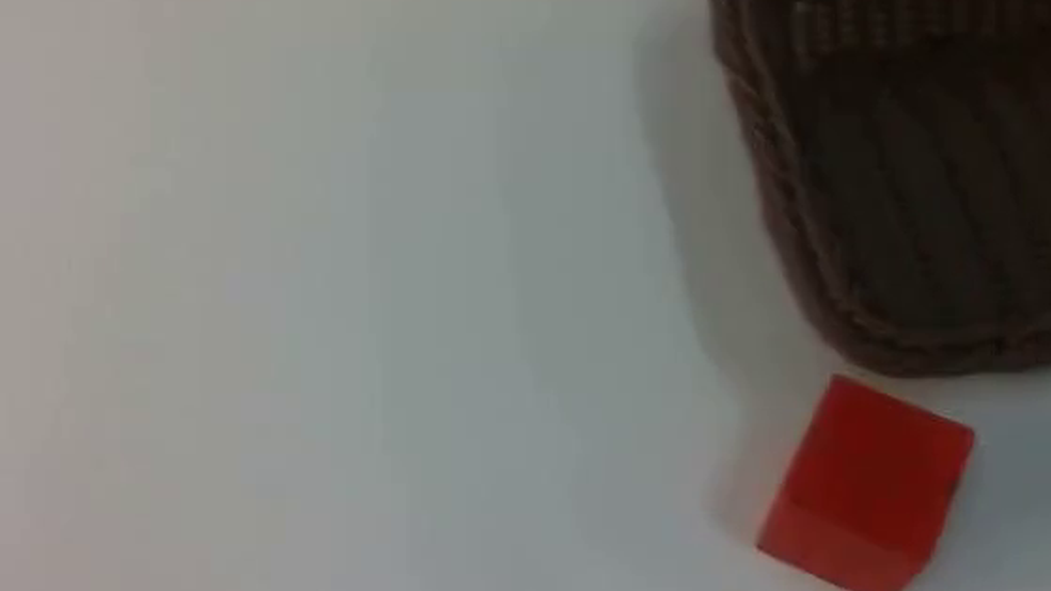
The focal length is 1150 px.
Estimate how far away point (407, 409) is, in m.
0.409
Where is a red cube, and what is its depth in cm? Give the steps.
Position in the image: (865, 490)
Endpoints: (829, 580), (907, 405)
Apparent size = √((907 − 829)² + (580 − 405)²) = 192 px
Actual size ≈ 6.4 cm
Depth = focal length × actual size ÷ apparent size = 1150 × 6.4 ÷ 192 = 38.3 cm
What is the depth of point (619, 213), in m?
0.453
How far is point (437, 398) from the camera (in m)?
0.412
